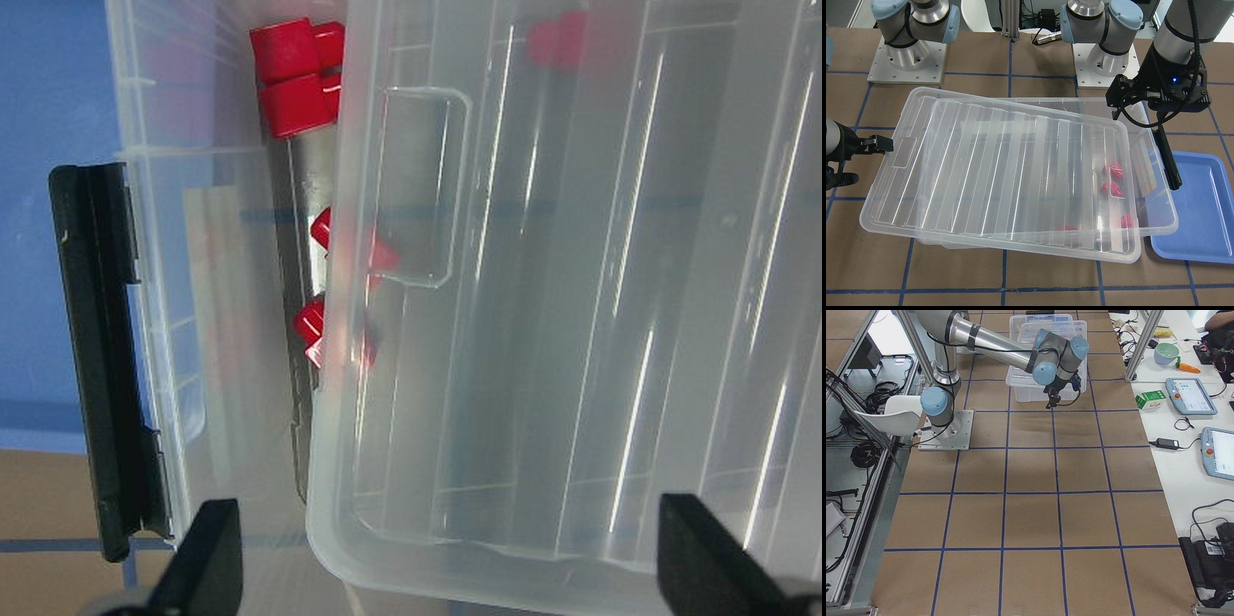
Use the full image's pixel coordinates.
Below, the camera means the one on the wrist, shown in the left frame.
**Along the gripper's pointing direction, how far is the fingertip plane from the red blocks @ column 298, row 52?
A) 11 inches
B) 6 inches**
A

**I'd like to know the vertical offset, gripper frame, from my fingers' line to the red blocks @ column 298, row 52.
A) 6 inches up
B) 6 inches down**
A

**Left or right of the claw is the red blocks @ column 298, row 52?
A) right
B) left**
B

